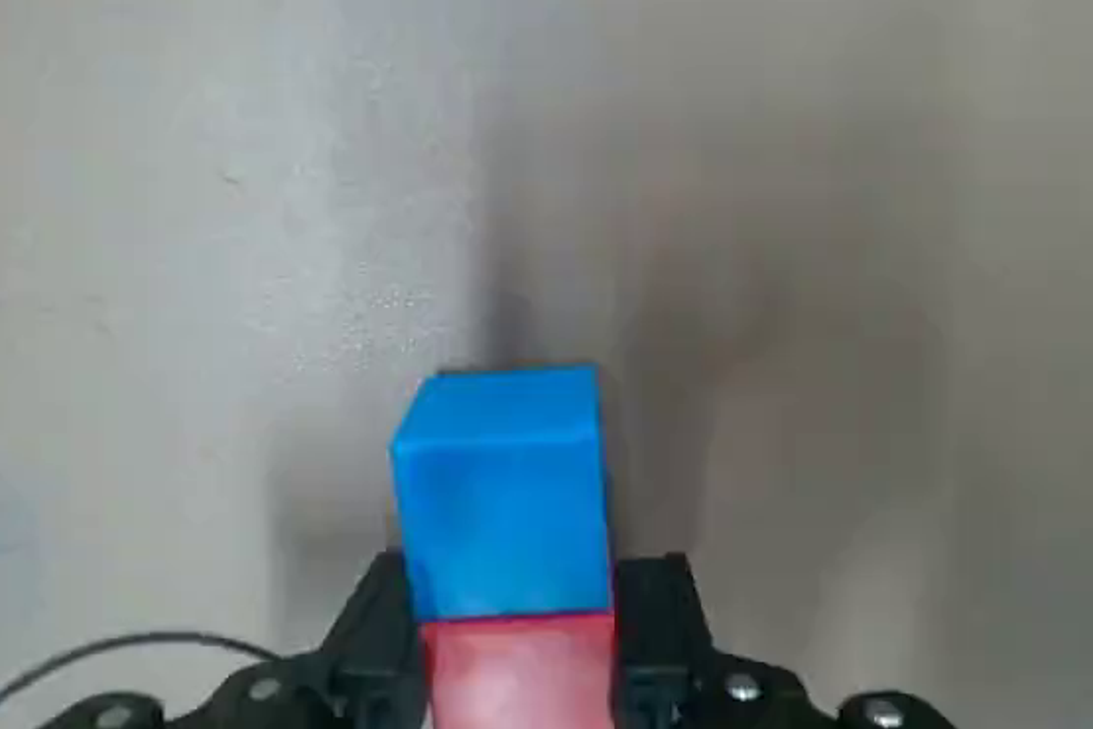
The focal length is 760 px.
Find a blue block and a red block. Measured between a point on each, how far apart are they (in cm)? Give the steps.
Blue block: at (499, 471), depth ≈ 12.4 cm
Red block: at (520, 684), depth ≈ 12.6 cm
Gap in the image plane ≈ 3.6 cm
Depth gap = 12.6 − 12.4 = 0.2 cm
Total distance = √(gap in the image plane² + depth gap²) = √(3.6² + 0.2²) = 3.6 cm
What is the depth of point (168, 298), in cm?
15.6
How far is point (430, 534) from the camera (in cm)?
12.5
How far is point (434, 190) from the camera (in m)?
0.155
